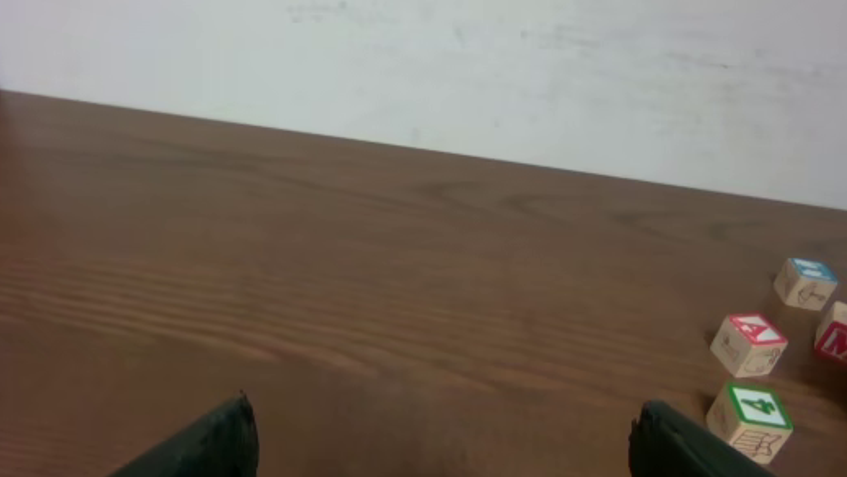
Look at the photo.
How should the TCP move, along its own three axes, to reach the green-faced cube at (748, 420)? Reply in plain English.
It's 16.4 centimetres to the right, 14.2 centimetres down and 14.3 centimetres forward in the gripper's frame.
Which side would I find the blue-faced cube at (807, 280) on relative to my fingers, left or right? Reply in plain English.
right
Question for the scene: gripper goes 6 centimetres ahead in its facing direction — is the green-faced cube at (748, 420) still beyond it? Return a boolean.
True
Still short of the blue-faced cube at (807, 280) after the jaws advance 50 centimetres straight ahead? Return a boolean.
False
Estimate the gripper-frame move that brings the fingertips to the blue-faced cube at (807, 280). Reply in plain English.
Using the gripper's own axes, the move from the fingertips to the blue-faced cube at (807, 280) is 28.7 centimetres to the right, 14.1 centimetres down and 29.2 centimetres forward.
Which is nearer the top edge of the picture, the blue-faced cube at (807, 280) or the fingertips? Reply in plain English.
The blue-faced cube at (807, 280) is closer to the top edge than the fingertips.
